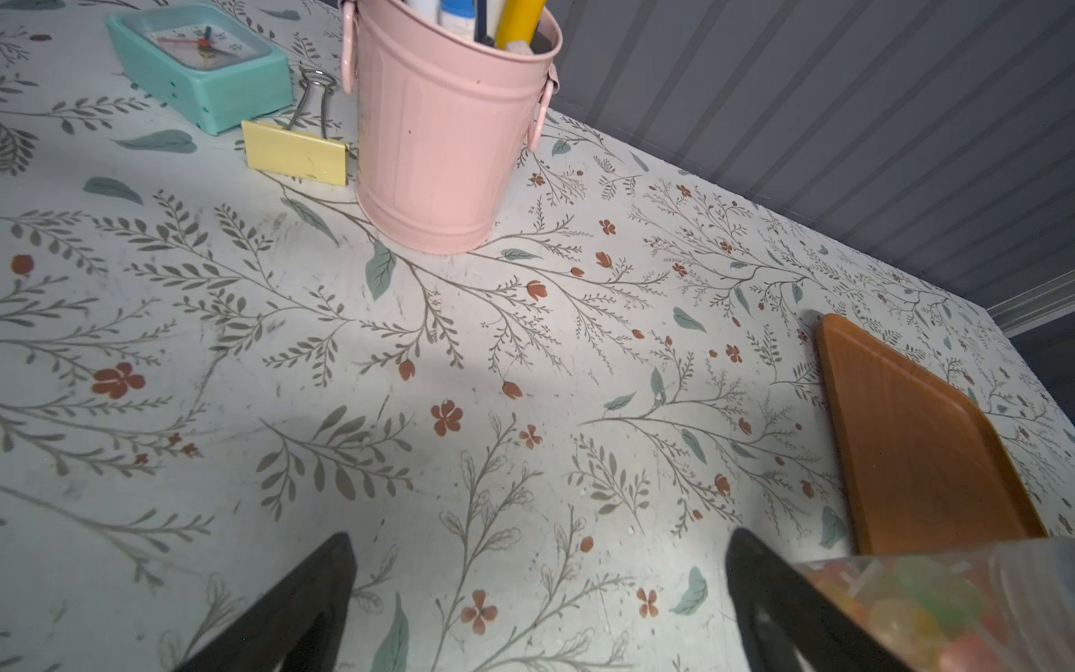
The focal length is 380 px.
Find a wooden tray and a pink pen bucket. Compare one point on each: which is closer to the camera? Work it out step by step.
Wooden tray: pixel (931, 479), depth: about 31.8 cm
Pink pen bucket: pixel (449, 96), depth: about 16.3 cm
Comparison: 16.3 < 31.8
Closer to the camera: pink pen bucket
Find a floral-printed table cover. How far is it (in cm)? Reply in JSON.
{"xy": [539, 409], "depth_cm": 21.4}
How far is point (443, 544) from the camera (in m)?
0.16
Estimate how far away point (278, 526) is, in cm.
14.6
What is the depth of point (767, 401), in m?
0.29
